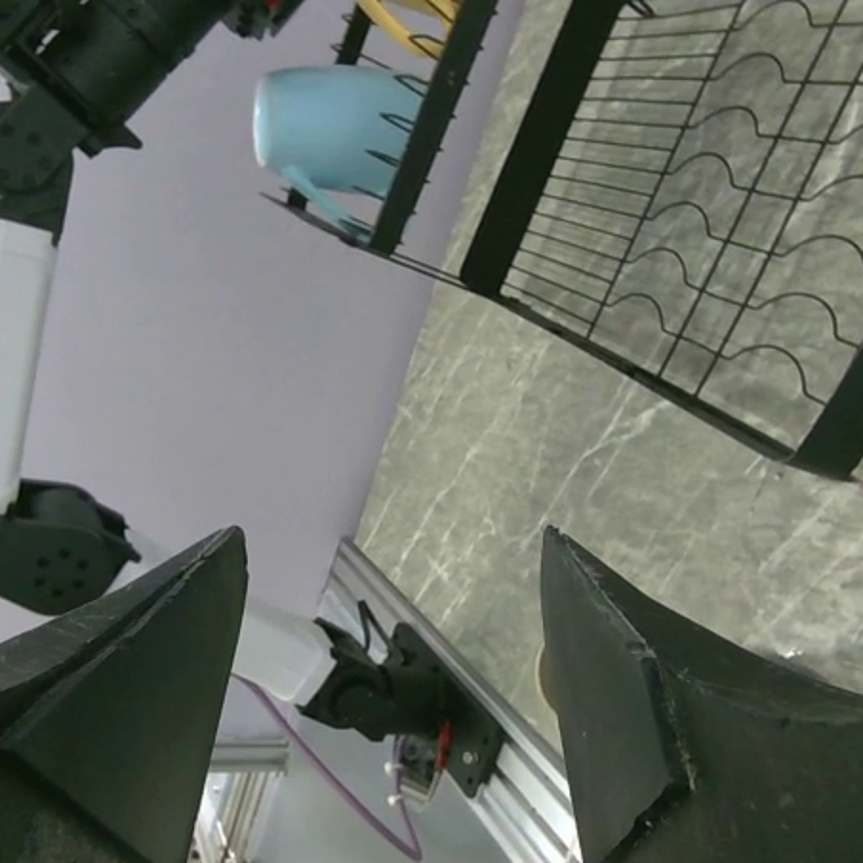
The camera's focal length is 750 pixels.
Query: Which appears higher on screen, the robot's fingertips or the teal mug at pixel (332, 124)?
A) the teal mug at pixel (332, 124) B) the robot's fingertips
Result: A
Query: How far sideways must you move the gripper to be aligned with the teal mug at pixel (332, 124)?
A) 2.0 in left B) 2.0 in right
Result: A
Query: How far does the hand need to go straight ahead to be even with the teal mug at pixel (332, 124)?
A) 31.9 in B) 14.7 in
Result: B
